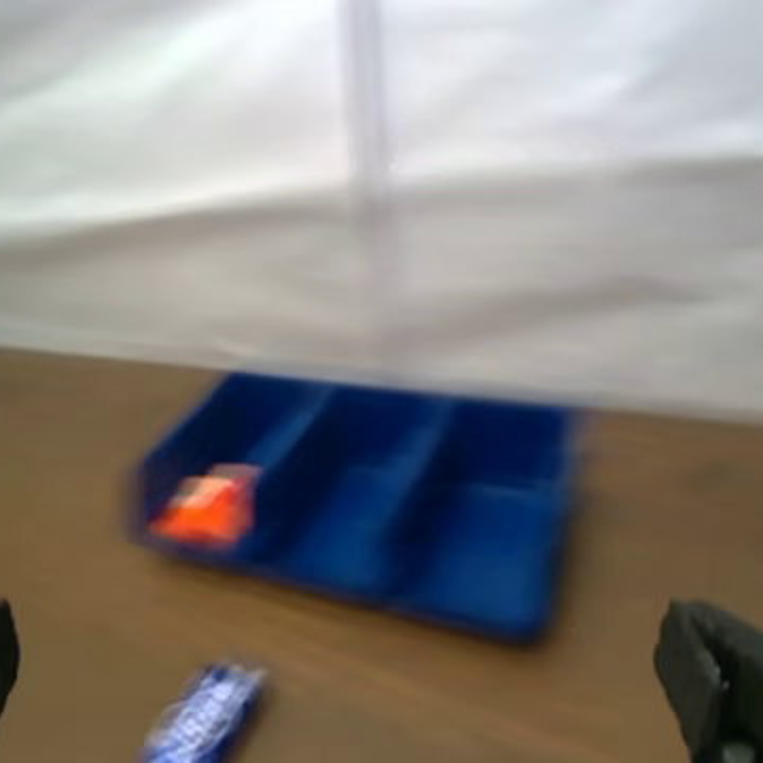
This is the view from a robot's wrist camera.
In the left-right direction, the blue pack seen at <204, 721> is displaced from the claw by 3 inches left.
To line up with the blue three-compartment tray seen at <416, 480>, the gripper must shift right.
To face the blue pack seen at <204, 721> head-on, the arm should shift in its camera frame down.
The gripper's remaining advance to be level with the blue three-compartment tray seen at <416, 480> is 12 inches.
Looking down the gripper's axis, the fingertips are behind the blue pack seen at <204, 721> by 7 inches.
